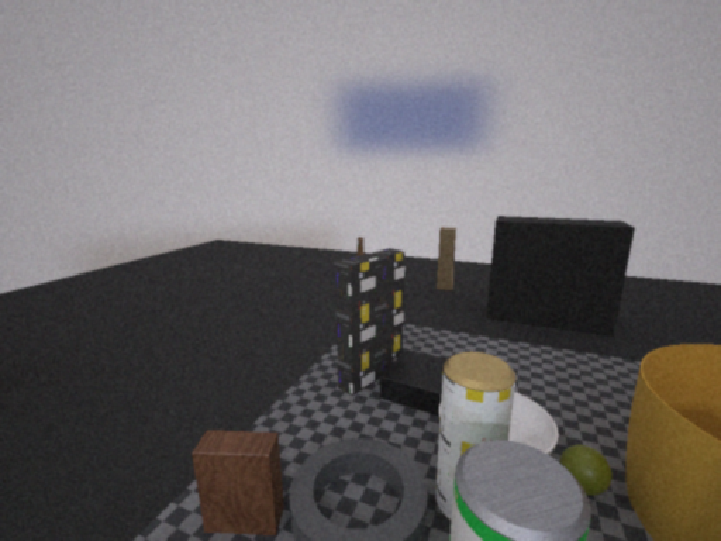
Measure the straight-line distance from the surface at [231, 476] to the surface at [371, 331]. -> 24 centimetres.
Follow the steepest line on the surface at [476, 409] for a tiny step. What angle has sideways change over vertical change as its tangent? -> 0 deg.
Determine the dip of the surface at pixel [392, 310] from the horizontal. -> 90 deg.
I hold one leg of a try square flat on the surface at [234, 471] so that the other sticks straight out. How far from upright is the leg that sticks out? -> 90 deg.
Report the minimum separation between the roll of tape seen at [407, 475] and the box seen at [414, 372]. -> 9 centimetres.
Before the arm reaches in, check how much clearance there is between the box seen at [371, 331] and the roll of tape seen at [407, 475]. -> 10 centimetres.
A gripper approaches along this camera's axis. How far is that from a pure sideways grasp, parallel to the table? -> 16 deg.
